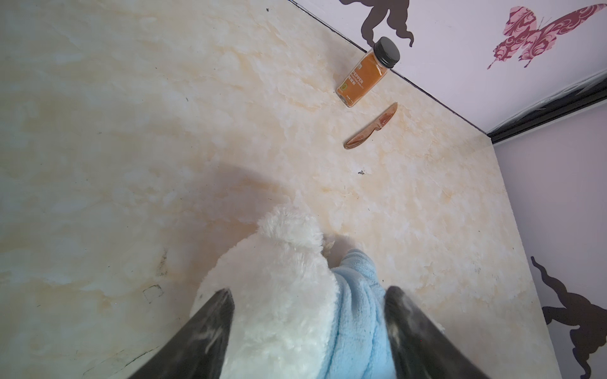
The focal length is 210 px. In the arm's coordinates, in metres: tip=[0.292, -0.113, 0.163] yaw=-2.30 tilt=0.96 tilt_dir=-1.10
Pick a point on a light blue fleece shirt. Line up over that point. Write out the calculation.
Light blue fleece shirt: pixel (363, 344)
Going straight down, the gripper lands at: (235, 289)
Gap right in the image ≈ 0.071 m
Gap up in the image ≈ -0.032 m
Image right, in the arm's axes = (cos(yaw), sin(yaw)) = (cos(-2.30), sin(-2.30)) = (-0.666, -0.746)
Image up, in the arm's axes = (-sin(yaw), cos(yaw)) = (0.746, -0.666)
Move = gap right × image right + gap up × image up = 0.071 × (-0.666, -0.746) + (-0.032) × (0.746, -0.666) = (-0.071, -0.032) m
Target = tip + move = (0.292, -0.113) + (-0.071, -0.032) = (0.221, -0.145) m
Length of the move = √((-0.071)² + (-0.032)²) = 0.078 m
Already lined up (within 0.02 m)? 0.078 ≥ 0.02, so no
